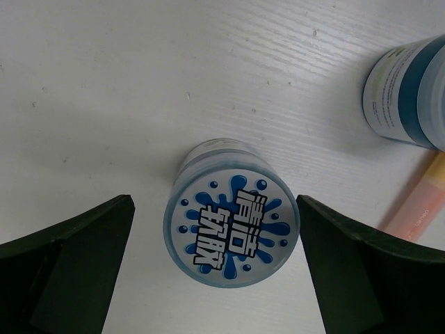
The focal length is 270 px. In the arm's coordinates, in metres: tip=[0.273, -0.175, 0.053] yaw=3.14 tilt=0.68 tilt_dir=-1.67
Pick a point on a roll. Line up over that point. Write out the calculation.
Roll: at (230, 233)
Spot straight below the gripper: (213, 200)
Error right in the picture: about 0.006 m
Error up in the picture: about -0.006 m
Picture right, in the arm's axes = (cos(yaw), sin(yaw)) = (cos(3.14), sin(3.14)) = (-1.000, 0.002)
Picture up, in the arm's axes = (-sin(yaw), cos(yaw)) = (-0.002, -1.000)
Move = error right * picture right + error up * picture up = 0.006 * (-1.000, 0.002) + (-0.006) * (-0.002, -1.000) = (-0.006, 0.006) m
Target = tip + move = (0.273, -0.175) + (-0.006, 0.006) = (0.267, -0.169) m
Distance to move = sqrt((-0.006)^2 + 0.006^2) = 0.008 m
Lined up to begin with (within 0.02 m)? 0.008 < 0.02, so yes
